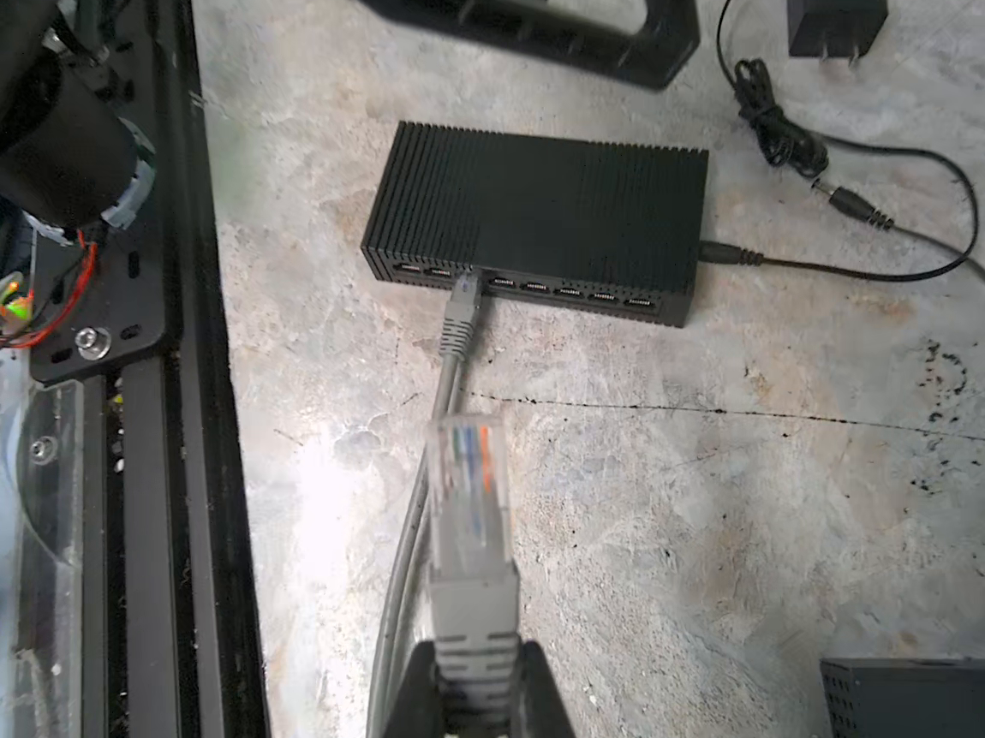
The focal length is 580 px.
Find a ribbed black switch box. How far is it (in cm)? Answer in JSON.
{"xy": [575, 219], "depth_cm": 24.1}
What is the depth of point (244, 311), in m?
0.28
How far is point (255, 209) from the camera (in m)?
0.30
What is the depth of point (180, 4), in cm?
37.2
